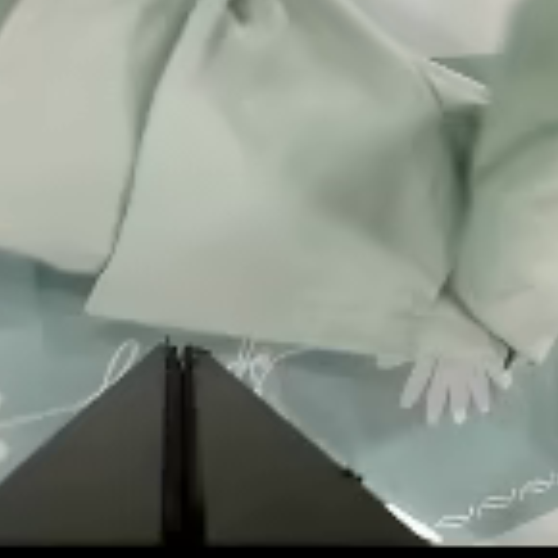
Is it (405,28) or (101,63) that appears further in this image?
(405,28)

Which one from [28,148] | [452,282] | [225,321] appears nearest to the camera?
[28,148]

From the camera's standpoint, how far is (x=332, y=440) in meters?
0.46

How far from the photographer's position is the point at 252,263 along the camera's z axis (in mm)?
425

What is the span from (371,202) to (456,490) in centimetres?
17.0

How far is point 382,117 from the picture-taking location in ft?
1.52

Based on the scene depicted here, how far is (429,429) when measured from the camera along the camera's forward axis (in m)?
0.50

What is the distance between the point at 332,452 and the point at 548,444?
16.7cm

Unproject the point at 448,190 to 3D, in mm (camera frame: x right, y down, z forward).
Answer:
(87, -46, 486)

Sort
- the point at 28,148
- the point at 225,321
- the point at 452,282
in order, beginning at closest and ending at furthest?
the point at 28,148 → the point at 225,321 → the point at 452,282

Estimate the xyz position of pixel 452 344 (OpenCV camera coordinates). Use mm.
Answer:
(92, 35, 506)

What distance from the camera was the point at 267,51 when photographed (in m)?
0.42

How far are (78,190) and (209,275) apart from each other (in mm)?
74

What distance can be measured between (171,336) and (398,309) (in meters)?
0.13

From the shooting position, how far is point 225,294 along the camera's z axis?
1.368ft

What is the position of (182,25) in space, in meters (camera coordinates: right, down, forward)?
(-0.041, -0.110, 0.393)

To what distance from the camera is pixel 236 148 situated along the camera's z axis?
16.33 inches

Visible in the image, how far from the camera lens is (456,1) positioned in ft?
1.62

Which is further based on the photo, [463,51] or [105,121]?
[463,51]

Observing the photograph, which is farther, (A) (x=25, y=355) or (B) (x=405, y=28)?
(B) (x=405, y=28)

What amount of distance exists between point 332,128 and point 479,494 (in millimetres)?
225

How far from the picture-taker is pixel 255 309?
16.85 inches

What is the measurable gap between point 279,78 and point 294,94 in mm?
11
